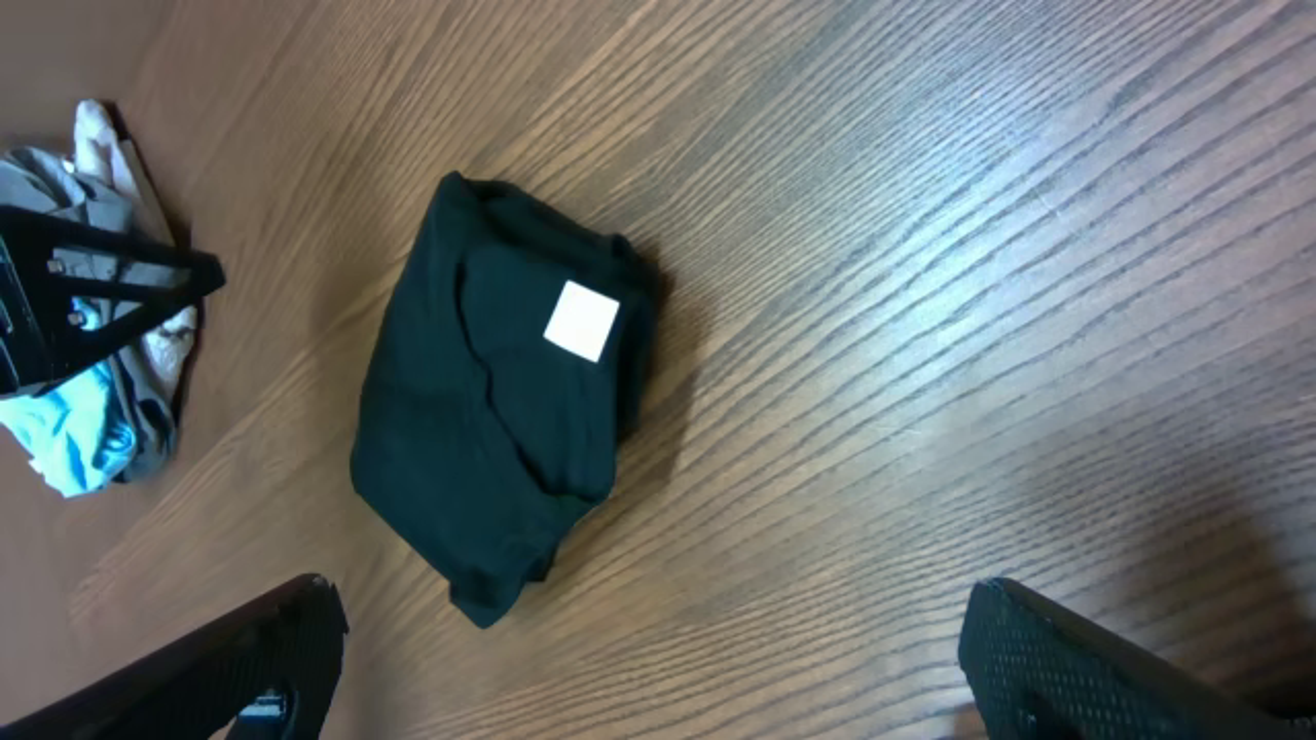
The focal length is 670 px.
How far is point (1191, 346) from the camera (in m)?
0.224
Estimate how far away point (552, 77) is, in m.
0.365
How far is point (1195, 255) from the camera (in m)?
0.222
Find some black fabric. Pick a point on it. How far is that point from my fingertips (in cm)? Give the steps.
Where the fingertips would meet: at (650, 611), depth ≈ 9.5 cm
Black fabric: at (496, 414), depth ≈ 37.5 cm
Ahead = object depth - fingertip depth = 37.5 - 9.5 = 28.0 cm
Right of the fingertips ≈ -8.7 cm
Down from the fingertips ≈ -0.8 cm
Distance = √(ahead² + right² + down²) = √(28.0² + (-8.7)² + (-0.8)²) = 29.3 cm
